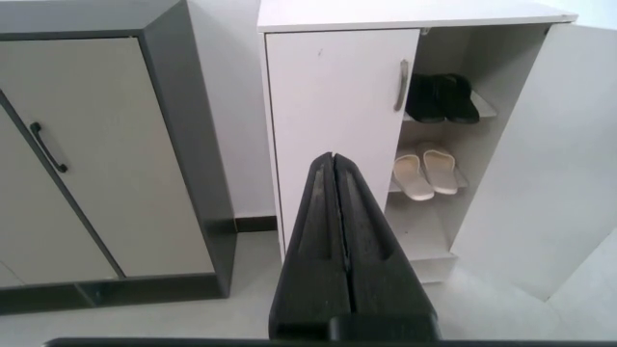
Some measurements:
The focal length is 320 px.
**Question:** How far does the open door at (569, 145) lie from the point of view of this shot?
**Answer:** 57.1 centimetres.

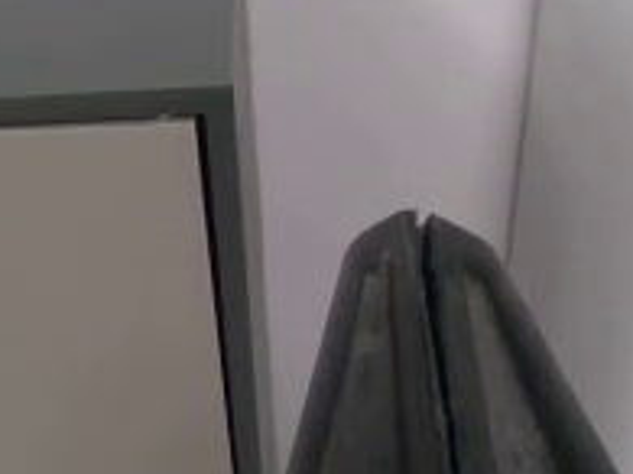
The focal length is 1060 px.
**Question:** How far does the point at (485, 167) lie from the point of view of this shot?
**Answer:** 66.6 centimetres.

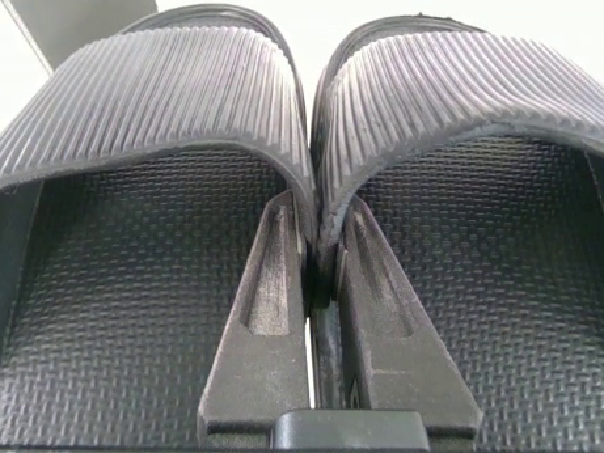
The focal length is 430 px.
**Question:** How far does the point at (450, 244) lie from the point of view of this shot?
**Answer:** 13.5 centimetres.

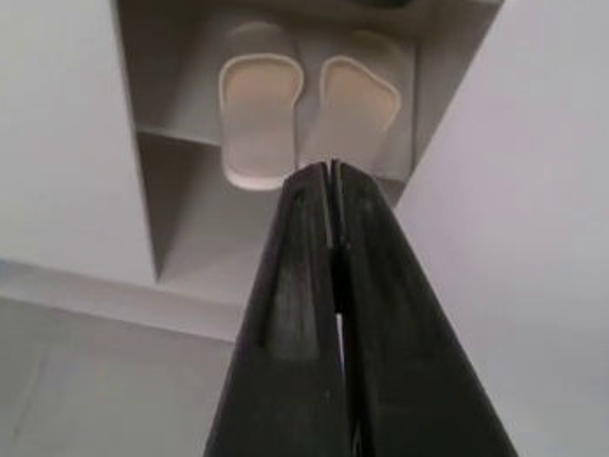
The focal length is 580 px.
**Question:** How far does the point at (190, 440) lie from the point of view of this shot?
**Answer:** 76.6 centimetres.

